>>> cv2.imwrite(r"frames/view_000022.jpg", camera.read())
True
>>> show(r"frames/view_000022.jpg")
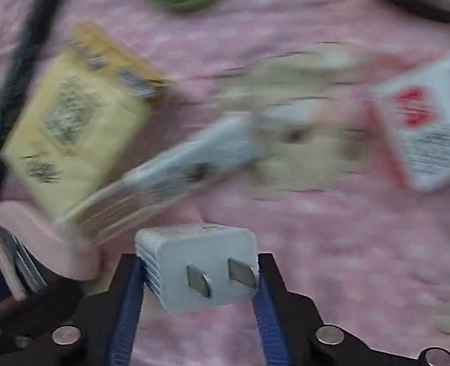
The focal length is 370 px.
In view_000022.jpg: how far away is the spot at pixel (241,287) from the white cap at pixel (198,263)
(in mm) 14
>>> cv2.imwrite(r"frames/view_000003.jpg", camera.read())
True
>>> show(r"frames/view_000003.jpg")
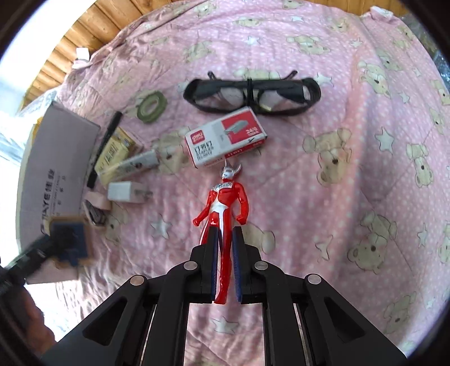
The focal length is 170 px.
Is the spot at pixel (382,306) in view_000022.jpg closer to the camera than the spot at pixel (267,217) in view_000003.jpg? Yes.
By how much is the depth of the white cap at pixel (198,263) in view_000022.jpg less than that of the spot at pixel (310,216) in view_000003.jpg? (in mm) 43
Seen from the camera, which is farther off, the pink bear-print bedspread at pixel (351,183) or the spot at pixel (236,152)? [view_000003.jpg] spot at pixel (236,152)
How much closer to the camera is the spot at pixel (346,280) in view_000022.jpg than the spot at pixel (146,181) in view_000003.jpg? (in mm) 63
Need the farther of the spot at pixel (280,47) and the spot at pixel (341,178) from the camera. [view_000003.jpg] spot at pixel (280,47)
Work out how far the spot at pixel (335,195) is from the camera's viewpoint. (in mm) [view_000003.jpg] 133
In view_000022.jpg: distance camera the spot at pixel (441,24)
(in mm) 120
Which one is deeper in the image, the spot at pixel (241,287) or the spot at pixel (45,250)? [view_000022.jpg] spot at pixel (45,250)
